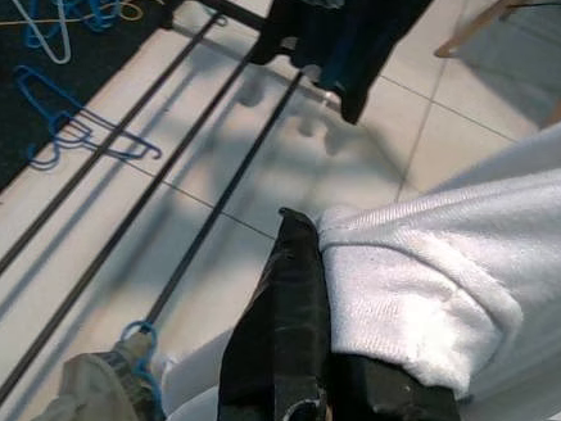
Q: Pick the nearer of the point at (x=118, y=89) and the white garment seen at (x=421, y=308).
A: The white garment seen at (x=421, y=308)
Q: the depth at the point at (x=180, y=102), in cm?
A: 108.1 centimetres
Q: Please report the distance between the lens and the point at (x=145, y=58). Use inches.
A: 43.3 inches
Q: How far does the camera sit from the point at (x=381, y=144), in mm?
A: 1224 millimetres
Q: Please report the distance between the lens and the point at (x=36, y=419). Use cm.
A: 65.1 centimetres
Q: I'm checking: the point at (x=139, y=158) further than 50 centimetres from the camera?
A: Yep
